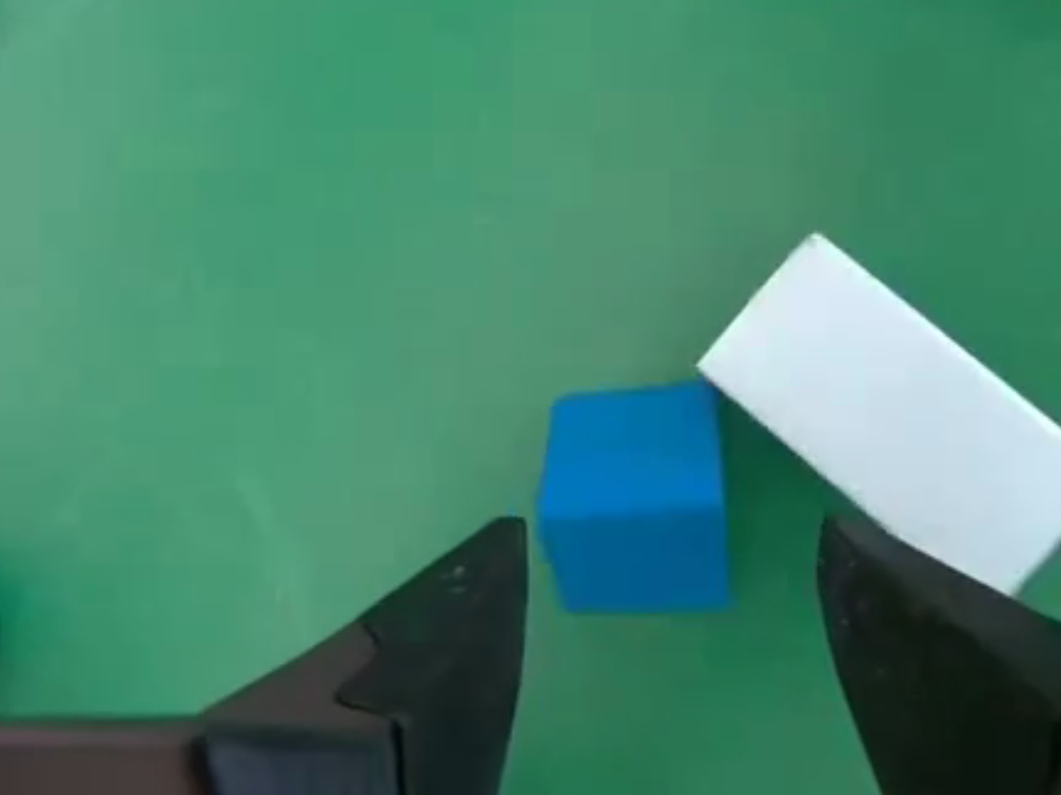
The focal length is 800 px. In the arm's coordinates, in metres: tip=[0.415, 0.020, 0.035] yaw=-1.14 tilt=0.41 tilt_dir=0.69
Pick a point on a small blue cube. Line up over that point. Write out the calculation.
Small blue cube: at (638, 495)
Going straight down, the gripper lands at: (672, 554)
Gap right in the picture ≈ -0.005 m
Gap up in the picture ≈ 0.009 m
Picture right, in the arm's axes = (cos(yaw), sin(yaw)) = (cos(-1.14), sin(-1.14)) = (0.418, -0.909)
Picture up, in the arm's axes = (-sin(yaw), cos(yaw)) = (0.909, 0.418)
Move = gap right · picture right + gap up · picture up = -0.005 · (0.418, -0.909) + 0.009 · (0.909, 0.418) = (0.006, 0.008) m
New position = tip + move = (0.415, 0.020) + (0.006, 0.008) = (0.421, 0.028) m
Distance to move = √(0.006² + 0.008²) = 0.010 m
Lined up to begin with (within 0.02 m)? 0.010 < 0.02, so yes
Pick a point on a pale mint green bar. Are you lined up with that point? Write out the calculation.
Pale mint green bar: at (904, 449)
Going straight down, the gripper lands at: (672, 554)
Gap right in the picture ≈ 0.037 m
Gap up in the picture ≈ 0.015 m
Picture right, in the arm's axes = (cos(yaw), sin(yaw)) = (cos(-1.14), sin(-1.14)) = (0.418, -0.909)
Picture up, in the arm's axes = (-sin(yaw), cos(yaw)) = (0.909, 0.418)
Move = gap right · picture right + gap up · picture up = 0.037 · (0.418, -0.909) + 0.015 · (0.909, 0.418) = (0.029, -0.027) m
New position = tip + move = (0.415, 0.020) + (0.029, -0.027) = (0.444, -0.007) m
Distance to move = √(0.029² + (-0.027)²) = 0.040 m
Lined up (within 0.02 m)? 0.040 ≥ 0.02, so no
